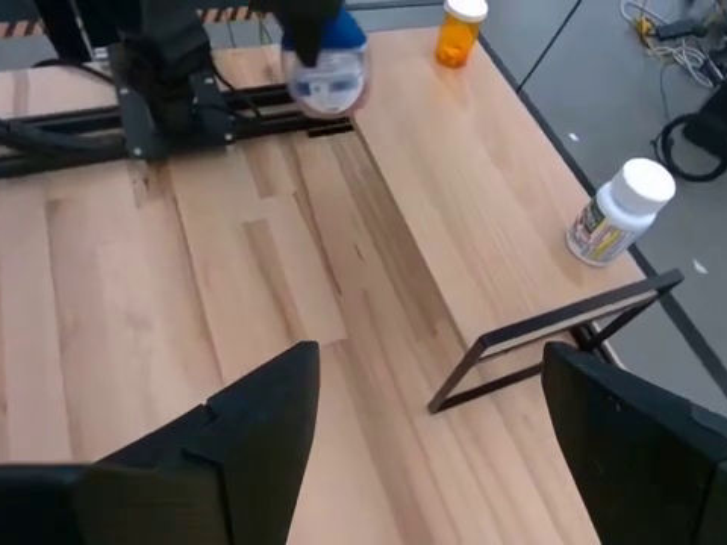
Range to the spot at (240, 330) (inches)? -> The range from the camera to the spot at (240, 330) is 20.7 in.
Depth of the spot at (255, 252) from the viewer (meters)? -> Seen from the camera, the spot at (255, 252) lies at a depth of 0.577 m.
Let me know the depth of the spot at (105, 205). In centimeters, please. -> In this image, the depth of the spot at (105, 205) is roughly 58.5 cm.
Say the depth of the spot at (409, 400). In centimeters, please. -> The spot at (409, 400) sits 50.9 cm from the camera.
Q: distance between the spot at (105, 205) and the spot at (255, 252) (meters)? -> The vector from the spot at (105, 205) to the spot at (255, 252) has a length of 0.182 m.
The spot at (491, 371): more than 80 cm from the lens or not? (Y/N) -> N.
